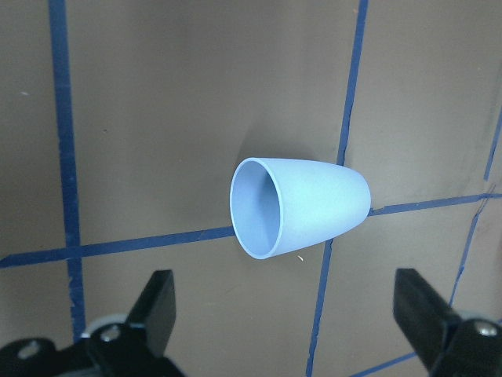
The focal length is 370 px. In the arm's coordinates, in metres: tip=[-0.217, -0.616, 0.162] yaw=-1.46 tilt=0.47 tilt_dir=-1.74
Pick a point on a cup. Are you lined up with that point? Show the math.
Cup: at (292, 204)
Where the gripper would land: (187, 177)
Error right in the image: about 0.057 m
Error up in the image: about -0.009 m
Image right, in the arm's axes = (cos(yaw), sin(yaw)) = (cos(-1.46), sin(-1.46)) = (0.111, -0.994)
Image up, in the arm's axes = (-sin(yaw), cos(yaw)) = (0.994, 0.111)
Move = error right * image right + error up * image up = 0.057 * (0.111, -0.994) + (-0.009) * (0.994, 0.111) = (-0.003, -0.058) m
Target = tip + move = (-0.217, -0.616) + (-0.003, -0.058) = (-0.220, -0.674) m
Distance to move = sqrt((-0.003)^2 + (-0.058)^2) = 0.058 m
Lined up (within 0.02 m)? 0.058 >= 0.02, so no
